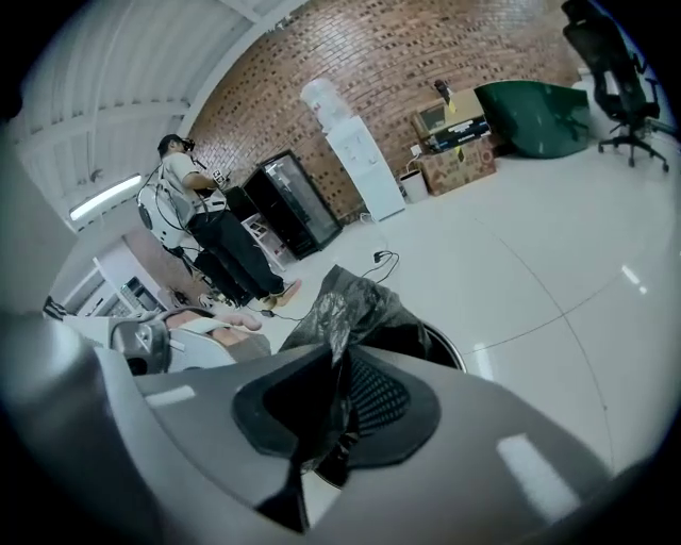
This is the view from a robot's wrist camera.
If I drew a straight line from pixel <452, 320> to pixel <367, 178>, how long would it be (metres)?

1.16 metres.

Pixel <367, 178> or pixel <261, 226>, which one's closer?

Pixel <367, 178>.

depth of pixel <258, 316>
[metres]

1.28 metres.

